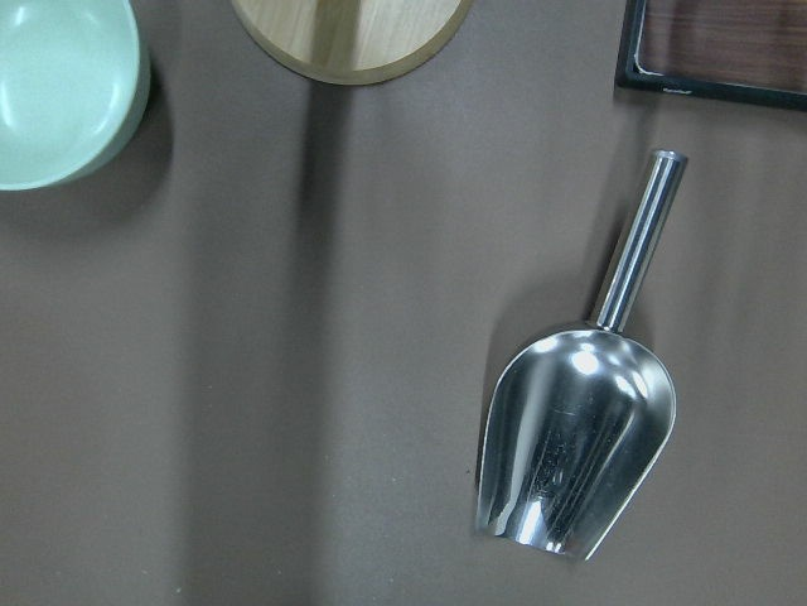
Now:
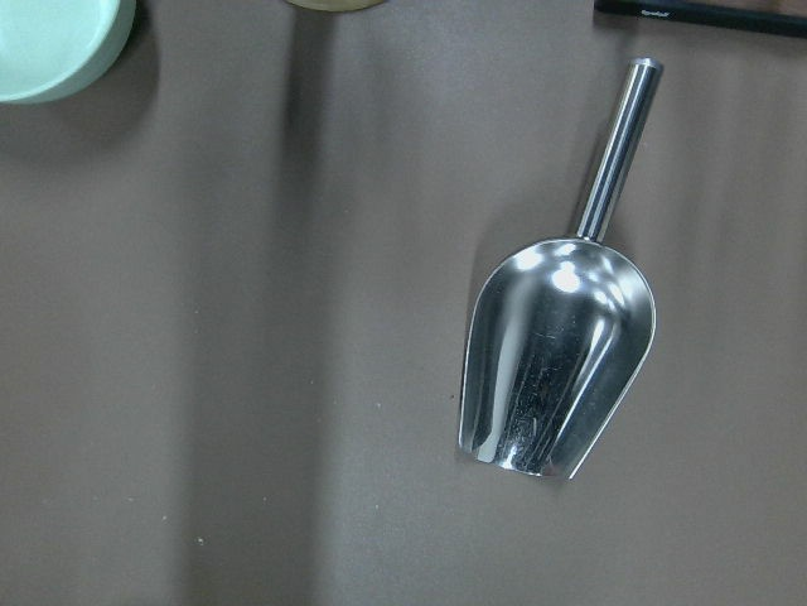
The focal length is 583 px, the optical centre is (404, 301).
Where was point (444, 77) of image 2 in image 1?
[462, 153]
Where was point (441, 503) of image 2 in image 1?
[456, 576]
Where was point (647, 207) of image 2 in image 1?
[666, 284]
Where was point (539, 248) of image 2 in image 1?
[559, 336]
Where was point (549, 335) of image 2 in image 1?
[566, 411]
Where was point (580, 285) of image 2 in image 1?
[599, 367]
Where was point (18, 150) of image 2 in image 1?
[29, 224]
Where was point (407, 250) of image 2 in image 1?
[424, 326]
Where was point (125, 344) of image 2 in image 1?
[139, 418]
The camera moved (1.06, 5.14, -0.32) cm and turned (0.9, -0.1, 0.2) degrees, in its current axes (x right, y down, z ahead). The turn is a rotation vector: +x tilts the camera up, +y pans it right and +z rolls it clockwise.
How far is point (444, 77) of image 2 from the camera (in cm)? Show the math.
Same point in image 1: (462, 153)
Lens distortion: small
Corrected for the turn = (462, 153) rotated by (-0.9, 0.1, -0.2) degrees = (462, 162)
Shift in y = 162 - 77 = 85 px
Pixels from centre = 162 - 301 = -139 px
Depth = (focal length * move down - pixels from centre * move ahead) / shift = (583 * 5.14 - (-139) * (-0.32)) / 85 = (2996.62 - 44.48) / 85 = 2952.14 / 85 = 34.7 cm
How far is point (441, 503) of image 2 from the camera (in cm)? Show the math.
Same point in image 1: (456, 576)
Lens distortion: small
Corrected for the turn = (456, 576) rotated by (-0.9, 0.1, -0.2) degrees = (458, 587)
Shift in y = 587 - 503 = 84 px
Pixels from centre = 587 - 301 = 286 px
Depth = (focal length * move down - pixels from centre * move ahead) / shift = (583 * 5.14 - 286 * (-0.32)) / 84 = (2996.62 - (-91.52)) / 84 = 3088.14 / 84 = 36.8 cm
